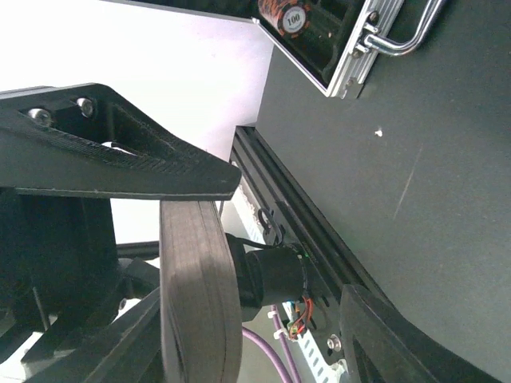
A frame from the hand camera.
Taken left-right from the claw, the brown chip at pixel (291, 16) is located 1.4 inches right.
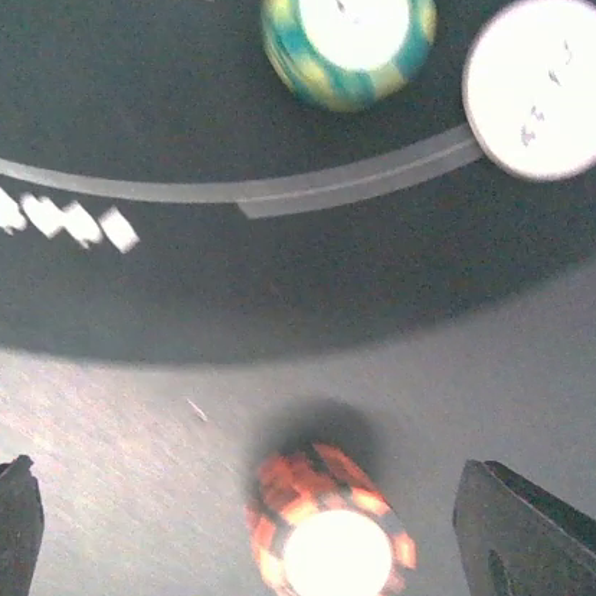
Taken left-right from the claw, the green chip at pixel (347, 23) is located 1.0 inches right.
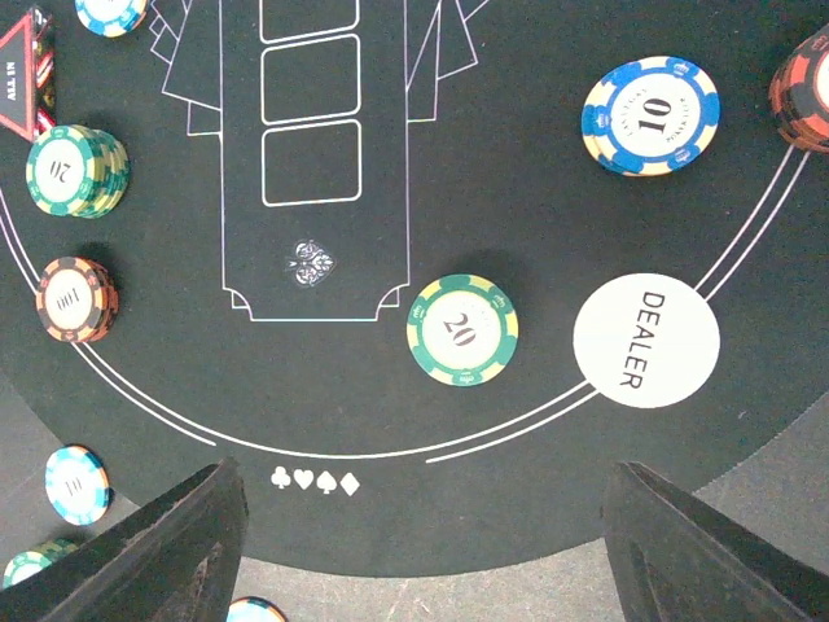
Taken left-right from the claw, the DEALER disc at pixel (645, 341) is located 3.1 inches right.
